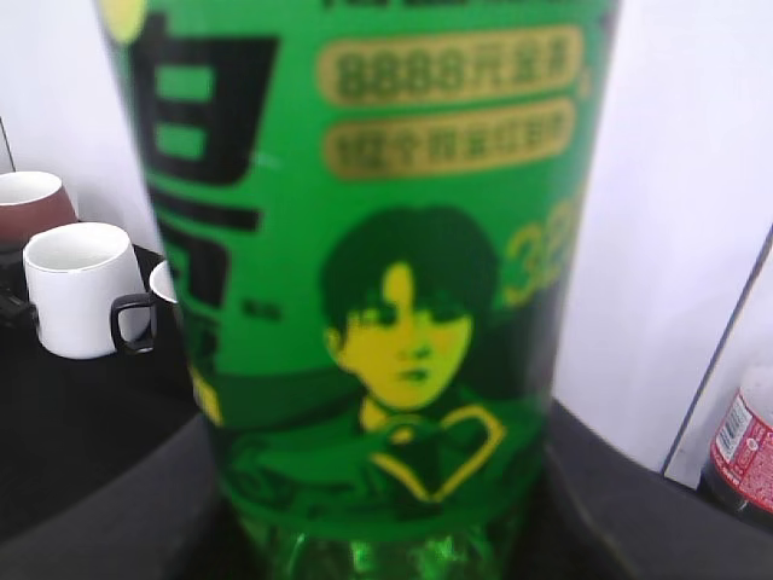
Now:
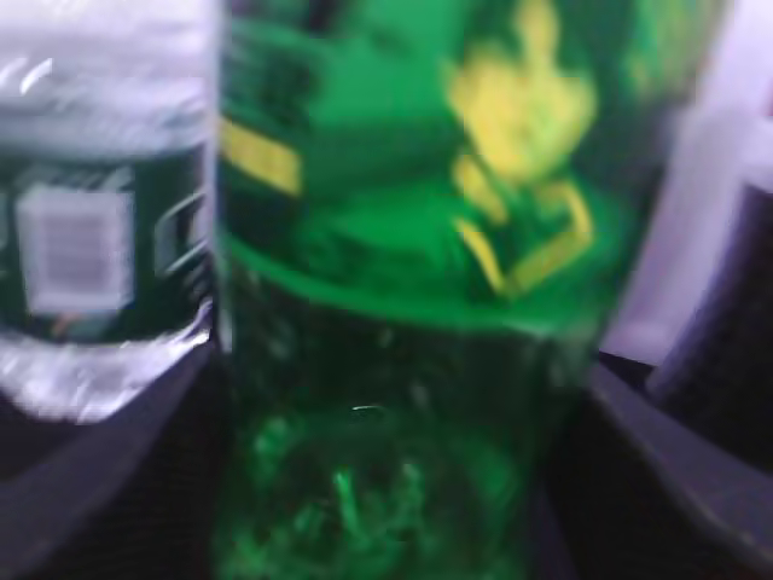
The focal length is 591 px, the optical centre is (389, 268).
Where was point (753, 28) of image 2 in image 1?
[757, 345]
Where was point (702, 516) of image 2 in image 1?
on the gripper
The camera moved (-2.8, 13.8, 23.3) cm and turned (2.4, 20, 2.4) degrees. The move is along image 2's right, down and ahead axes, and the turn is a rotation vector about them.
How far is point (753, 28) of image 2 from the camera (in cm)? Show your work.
Match in image 1: (757, 345)
Lens distortion: small
Without the rotation = (757, 345) rotated by (-2.4, -20, -2.4) degrees = (518, 349)
Shift in y = 349 - 28 = 321 px
Pixels from centre = 349 - 268 = 81 px
Depth = (focal length × move down - pixels from centre × move ahead) / shift = (591 × 13.8 - 81 × 23.3) / 321 = (8155.8 - 1887.3) / 321 = 6268.5 / 321 = 19.5 cm
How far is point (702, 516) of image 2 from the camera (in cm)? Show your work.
Match in image 1: it moves with the camera, so can't triangulate
Estimated depth ≈ 6.7 cm
